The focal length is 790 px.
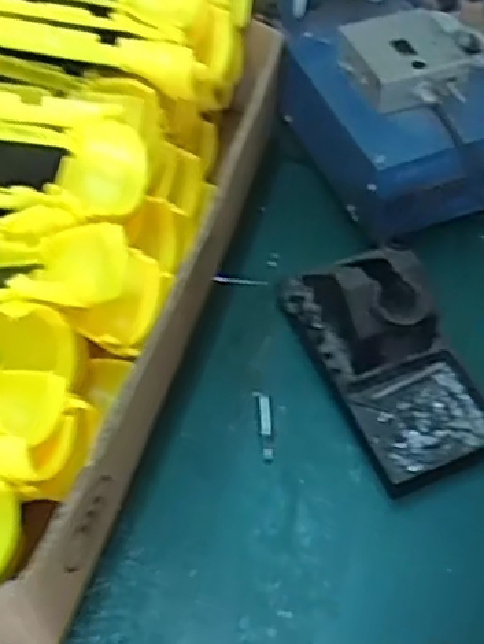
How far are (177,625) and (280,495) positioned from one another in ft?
0.282

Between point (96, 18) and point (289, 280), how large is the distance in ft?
0.619

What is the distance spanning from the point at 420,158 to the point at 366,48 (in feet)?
0.273

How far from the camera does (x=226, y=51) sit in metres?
0.544

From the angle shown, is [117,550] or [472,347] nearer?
[117,550]

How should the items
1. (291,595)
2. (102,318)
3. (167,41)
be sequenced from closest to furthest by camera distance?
(291,595) < (102,318) < (167,41)

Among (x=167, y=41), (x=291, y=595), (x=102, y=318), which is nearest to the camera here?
(x=291, y=595)

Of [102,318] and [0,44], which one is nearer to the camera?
[102,318]

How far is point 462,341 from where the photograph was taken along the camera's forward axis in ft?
1.535

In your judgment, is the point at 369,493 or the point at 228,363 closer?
the point at 369,493

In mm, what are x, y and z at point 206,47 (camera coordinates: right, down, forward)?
(-20, -173, 533)

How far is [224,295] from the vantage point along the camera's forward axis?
20.75 inches

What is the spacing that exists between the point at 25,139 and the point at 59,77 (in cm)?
5.5

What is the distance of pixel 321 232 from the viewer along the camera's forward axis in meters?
0.549

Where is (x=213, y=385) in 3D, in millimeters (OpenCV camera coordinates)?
(-16, 40, 481)

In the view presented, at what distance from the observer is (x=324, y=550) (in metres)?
0.399

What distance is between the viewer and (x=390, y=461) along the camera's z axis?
42.2cm

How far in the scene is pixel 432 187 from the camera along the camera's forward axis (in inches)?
20.07

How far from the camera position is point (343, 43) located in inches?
21.75

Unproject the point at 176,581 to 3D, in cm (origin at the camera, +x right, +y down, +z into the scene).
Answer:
(-3.2, 13.2, 39.5)

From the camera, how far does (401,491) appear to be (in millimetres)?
415

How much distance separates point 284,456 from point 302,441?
1.4 centimetres
